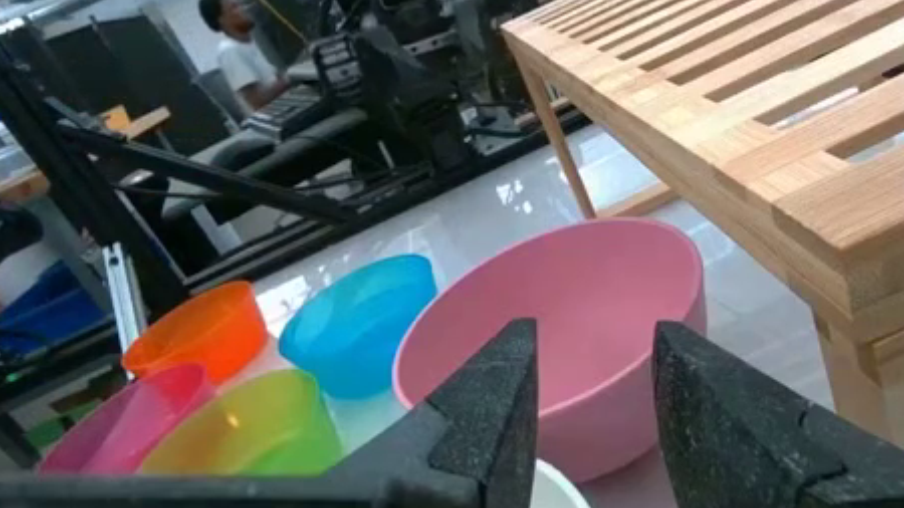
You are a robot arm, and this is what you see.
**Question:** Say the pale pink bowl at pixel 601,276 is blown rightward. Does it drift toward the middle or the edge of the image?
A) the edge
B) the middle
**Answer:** A

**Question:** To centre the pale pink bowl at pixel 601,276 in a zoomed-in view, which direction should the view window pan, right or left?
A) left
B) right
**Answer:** B

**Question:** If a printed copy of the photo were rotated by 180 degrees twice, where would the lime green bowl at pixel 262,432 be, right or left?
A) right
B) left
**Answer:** B

